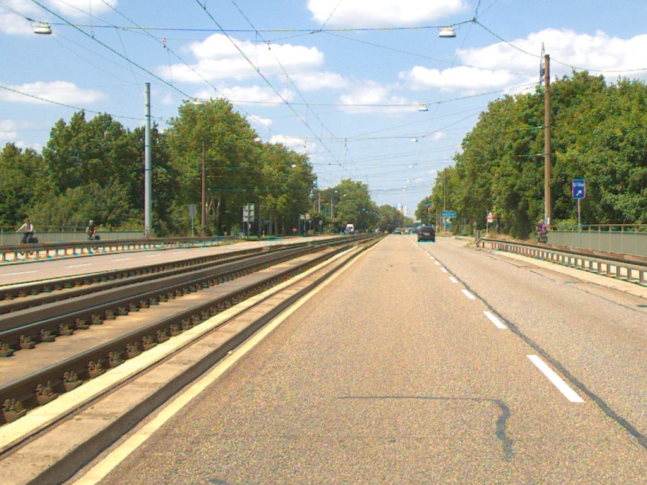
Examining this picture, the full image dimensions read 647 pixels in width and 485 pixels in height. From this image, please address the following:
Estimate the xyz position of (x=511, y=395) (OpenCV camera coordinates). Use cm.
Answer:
(162, 126, 875)

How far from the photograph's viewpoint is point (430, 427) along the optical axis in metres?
7.58

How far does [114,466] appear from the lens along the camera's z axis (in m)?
6.48

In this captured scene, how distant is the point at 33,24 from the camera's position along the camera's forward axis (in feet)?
118

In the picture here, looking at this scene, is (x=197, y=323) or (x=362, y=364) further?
(x=197, y=323)

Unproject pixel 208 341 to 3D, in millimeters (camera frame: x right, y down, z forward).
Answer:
(-1283, 1063, 11694)

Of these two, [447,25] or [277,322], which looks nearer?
[277,322]

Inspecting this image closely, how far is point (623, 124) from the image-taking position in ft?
171

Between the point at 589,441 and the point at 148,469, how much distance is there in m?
2.96

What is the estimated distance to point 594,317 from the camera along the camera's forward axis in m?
16.1

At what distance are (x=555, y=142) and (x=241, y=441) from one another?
199ft

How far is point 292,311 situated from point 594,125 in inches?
1864

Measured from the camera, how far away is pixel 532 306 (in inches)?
717

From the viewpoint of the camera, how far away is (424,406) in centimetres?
833

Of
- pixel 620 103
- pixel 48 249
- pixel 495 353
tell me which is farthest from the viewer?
pixel 620 103

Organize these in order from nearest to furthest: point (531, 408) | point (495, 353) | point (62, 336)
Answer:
point (531, 408) < point (495, 353) < point (62, 336)

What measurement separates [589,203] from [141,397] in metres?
58.0

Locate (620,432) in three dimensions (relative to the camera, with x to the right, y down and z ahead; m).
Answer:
(2.14, 1.31, 7.26)

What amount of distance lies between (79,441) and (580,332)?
889 cm

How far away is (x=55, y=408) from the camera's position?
8.57m

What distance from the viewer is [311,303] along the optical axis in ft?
60.7

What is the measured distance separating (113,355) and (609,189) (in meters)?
44.8

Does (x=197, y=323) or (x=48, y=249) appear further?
(x=48, y=249)
